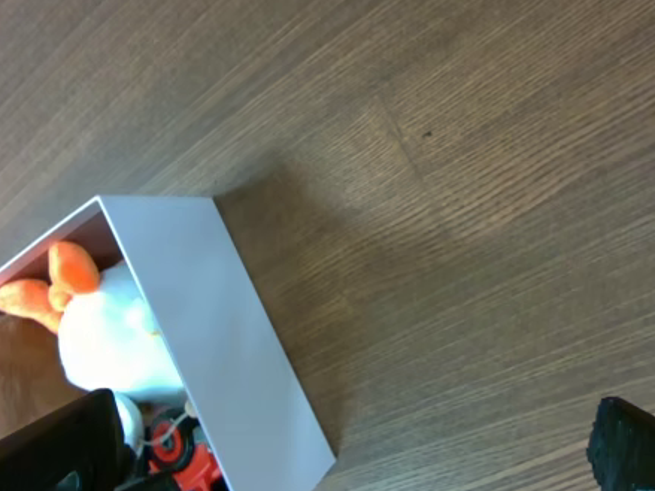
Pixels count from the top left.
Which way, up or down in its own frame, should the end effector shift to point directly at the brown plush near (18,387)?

down

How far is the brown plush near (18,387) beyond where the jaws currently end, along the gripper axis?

15.1 centimetres

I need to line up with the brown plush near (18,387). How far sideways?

left by 20.9 centimetres

